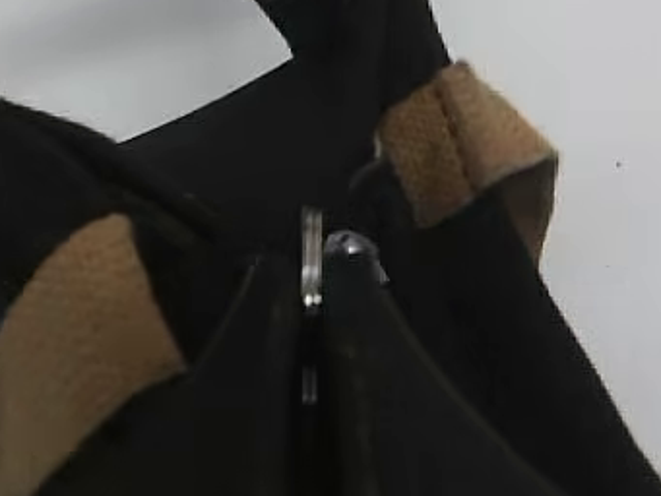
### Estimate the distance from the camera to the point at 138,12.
0.350 meters

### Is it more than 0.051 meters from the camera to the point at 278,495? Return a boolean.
True

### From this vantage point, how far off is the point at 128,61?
0.345 meters

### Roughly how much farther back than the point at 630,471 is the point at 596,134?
0.229 meters

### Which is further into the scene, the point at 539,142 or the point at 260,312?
The point at 539,142

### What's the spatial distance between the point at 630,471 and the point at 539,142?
0.061 meters

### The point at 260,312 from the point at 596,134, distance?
0.328 meters

